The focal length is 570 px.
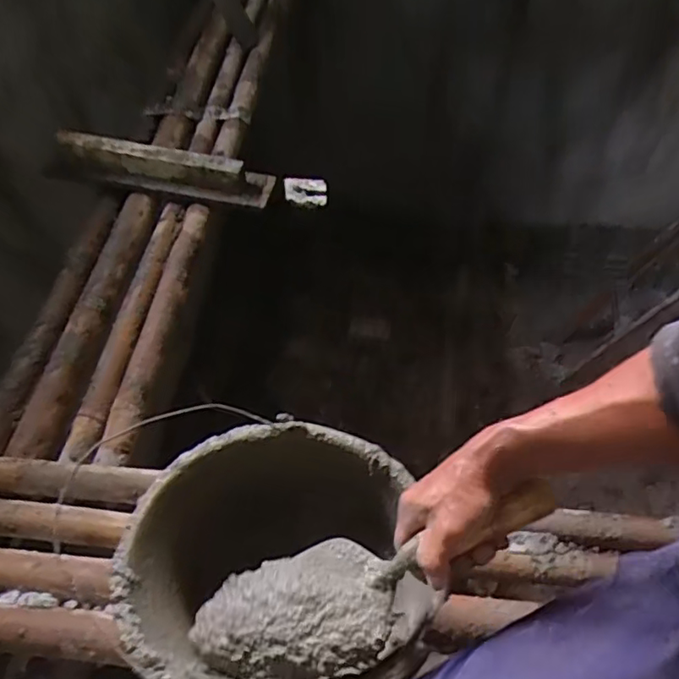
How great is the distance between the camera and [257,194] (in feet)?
3.709

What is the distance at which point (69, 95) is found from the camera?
5.220ft

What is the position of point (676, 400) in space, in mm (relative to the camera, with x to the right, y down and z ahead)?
(194, 35, 330)

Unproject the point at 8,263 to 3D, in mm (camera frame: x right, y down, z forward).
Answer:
(-799, -183, 1380)

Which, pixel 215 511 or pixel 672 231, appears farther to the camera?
pixel 672 231

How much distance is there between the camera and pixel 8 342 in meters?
1.384

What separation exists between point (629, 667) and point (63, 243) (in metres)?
1.538

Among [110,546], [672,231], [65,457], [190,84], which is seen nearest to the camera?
[110,546]

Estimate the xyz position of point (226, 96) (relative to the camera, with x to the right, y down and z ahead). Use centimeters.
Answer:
(-26.7, -57.2, 135.2)

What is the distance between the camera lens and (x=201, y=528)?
603 millimetres

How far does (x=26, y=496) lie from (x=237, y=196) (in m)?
0.634

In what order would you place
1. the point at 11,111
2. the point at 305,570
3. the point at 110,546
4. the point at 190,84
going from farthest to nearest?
the point at 11,111
the point at 190,84
the point at 110,546
the point at 305,570

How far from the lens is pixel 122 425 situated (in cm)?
87.9

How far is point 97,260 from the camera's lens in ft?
3.393

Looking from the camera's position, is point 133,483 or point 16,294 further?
point 16,294

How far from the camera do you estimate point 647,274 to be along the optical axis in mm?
2493

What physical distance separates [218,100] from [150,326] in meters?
0.640

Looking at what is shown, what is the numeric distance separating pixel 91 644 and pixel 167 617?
0.177m

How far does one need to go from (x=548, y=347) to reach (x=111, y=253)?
1.971 m

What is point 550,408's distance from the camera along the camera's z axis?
0.411 metres

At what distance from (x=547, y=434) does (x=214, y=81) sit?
1216 millimetres

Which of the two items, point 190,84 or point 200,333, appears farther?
point 200,333

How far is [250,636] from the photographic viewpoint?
43.8cm
